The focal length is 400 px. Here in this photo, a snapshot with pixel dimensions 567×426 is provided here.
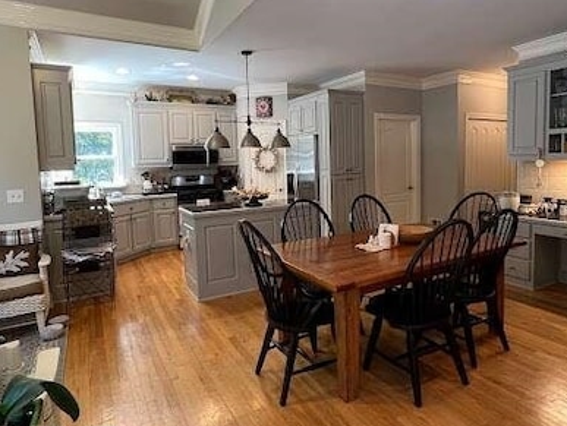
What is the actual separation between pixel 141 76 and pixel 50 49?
4.77 feet

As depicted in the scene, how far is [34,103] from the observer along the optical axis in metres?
3.89

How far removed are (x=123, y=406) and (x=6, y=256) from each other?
1937 millimetres

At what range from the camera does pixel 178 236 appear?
666 cm

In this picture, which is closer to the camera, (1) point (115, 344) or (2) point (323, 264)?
(2) point (323, 264)

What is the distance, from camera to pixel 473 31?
3.58 metres

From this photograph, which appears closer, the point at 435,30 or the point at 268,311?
the point at 268,311

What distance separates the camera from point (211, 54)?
4.58m

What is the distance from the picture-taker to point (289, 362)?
243cm

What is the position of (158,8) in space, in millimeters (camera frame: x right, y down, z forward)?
(-1215, -2050, 3965)

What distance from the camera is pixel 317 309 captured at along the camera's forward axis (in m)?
2.50

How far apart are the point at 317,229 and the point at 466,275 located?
2.06 metres

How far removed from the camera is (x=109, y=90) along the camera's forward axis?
20.7ft

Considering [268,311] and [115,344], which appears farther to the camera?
[115,344]

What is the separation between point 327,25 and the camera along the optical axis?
3.49 m

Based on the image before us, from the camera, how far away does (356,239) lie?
3.17m

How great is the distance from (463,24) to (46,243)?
4.57 meters

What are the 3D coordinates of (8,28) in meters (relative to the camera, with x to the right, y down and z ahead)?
(-2.43, -1.66, 3.70)

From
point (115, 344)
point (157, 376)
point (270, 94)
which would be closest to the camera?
point (157, 376)

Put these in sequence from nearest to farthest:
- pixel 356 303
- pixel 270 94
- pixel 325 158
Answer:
pixel 356 303
pixel 325 158
pixel 270 94

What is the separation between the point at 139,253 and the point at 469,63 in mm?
5363

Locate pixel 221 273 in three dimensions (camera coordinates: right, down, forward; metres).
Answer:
(-0.61, 0.61, 4.23)

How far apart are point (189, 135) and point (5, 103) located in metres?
3.16
